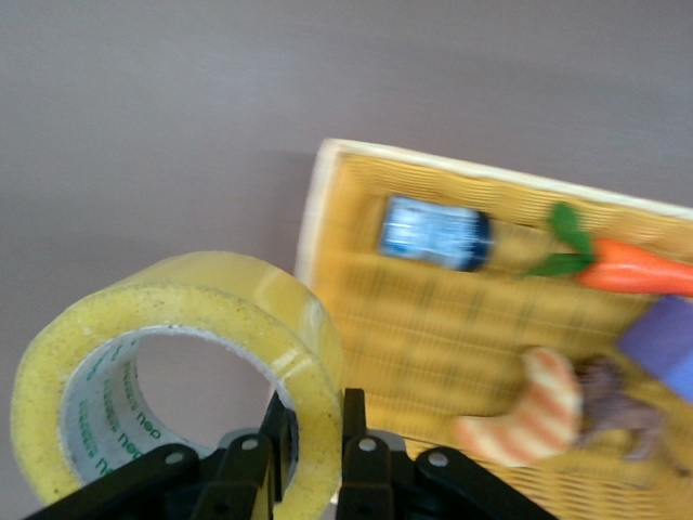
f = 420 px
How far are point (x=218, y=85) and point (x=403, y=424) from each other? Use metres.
0.337 meters
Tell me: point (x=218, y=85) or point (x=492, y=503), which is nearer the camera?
point (x=492, y=503)
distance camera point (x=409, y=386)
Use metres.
0.381 meters
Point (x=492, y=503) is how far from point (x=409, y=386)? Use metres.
0.295 meters
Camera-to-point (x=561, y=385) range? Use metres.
0.345 meters
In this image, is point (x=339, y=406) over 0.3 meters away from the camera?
no
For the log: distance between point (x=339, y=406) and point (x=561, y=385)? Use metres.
0.280 meters
